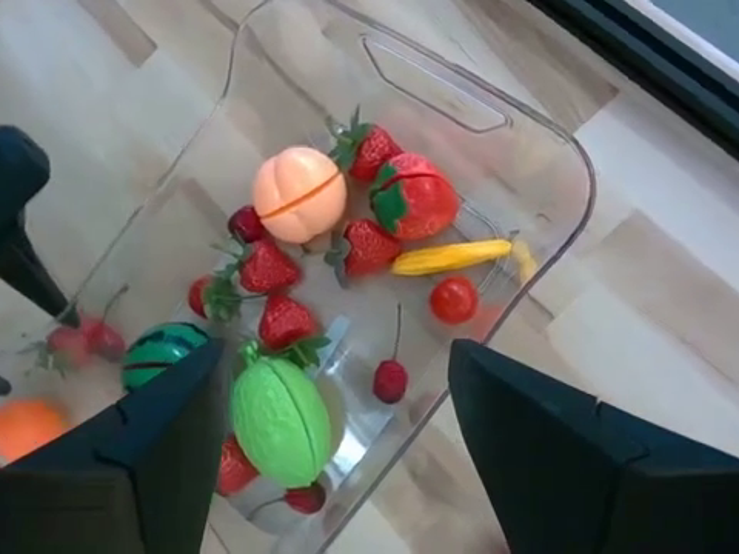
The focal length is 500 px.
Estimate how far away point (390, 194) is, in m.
0.265
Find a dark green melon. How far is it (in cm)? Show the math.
Pixel: (170, 340)
Edges: (122, 373), (194, 325)
Span in pixels = sqrt((194 - 122)^2 + (373 - 325)^2) = 87 px
Physical span ≈ 4.5 cm
Depth = focal length * physical span / span in pixels = 500 * 4.5 / 87 = 25.9 cm
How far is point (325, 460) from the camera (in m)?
0.259
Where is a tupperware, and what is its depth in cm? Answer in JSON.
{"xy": [324, 63], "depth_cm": 33.2}
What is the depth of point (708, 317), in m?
0.258
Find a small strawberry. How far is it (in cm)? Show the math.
Pixel: (364, 148)
Edges: (339, 164), (379, 126)
Span in pixels = sqrt((379 - 339)^2 + (164 - 126)^2) = 55 px
Physical span ≈ 3.2 cm
Depth = focal length * physical span / span in pixels = 500 * 3.2 / 55 = 29.1 cm
